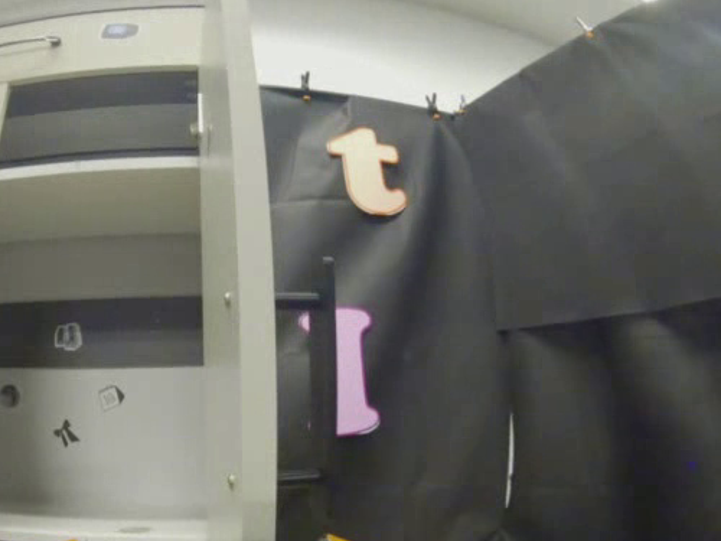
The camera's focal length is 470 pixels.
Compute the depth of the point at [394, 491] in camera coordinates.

It's 34.8 cm away.

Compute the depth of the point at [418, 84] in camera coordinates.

It's 50.1 cm away.

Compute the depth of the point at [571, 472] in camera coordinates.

It's 32.9 cm away.

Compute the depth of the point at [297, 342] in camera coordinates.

It's 35.3 cm away.

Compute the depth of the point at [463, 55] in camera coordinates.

It's 56.9 cm away.

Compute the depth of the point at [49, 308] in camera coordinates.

It's 21.8 cm away.

